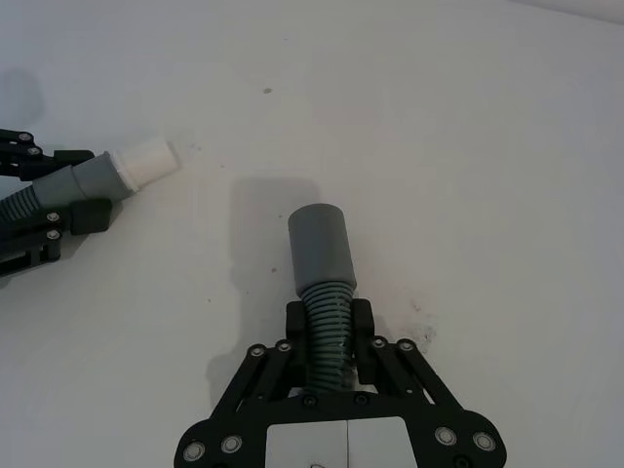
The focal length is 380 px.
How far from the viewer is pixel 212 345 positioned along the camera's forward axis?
0.582 ft

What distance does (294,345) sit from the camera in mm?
149

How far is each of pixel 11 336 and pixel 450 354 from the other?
20.8 cm

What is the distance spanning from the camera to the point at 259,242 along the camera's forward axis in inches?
7.78

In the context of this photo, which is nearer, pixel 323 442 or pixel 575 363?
pixel 323 442

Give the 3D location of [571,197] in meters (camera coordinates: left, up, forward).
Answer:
(-0.139, 0.020, 0.205)

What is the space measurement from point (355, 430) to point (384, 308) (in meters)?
0.086

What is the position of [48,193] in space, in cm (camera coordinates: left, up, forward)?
(12.5, 1.9, 17.9)

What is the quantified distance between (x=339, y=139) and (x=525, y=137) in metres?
0.108

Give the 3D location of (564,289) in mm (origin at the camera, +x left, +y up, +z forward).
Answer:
(-123, -27, 187)

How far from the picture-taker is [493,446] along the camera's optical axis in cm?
9.8

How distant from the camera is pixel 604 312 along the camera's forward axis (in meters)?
0.182

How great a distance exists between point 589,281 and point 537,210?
43 mm

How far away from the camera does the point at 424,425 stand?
0.342 feet

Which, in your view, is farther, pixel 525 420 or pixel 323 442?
pixel 525 420

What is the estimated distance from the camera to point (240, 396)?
0.417 ft

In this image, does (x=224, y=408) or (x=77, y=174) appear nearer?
(x=224, y=408)

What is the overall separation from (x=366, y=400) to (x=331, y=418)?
1.2cm

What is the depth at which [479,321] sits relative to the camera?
18.3cm

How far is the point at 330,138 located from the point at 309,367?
12.8cm

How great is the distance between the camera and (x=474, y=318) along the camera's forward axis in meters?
0.184
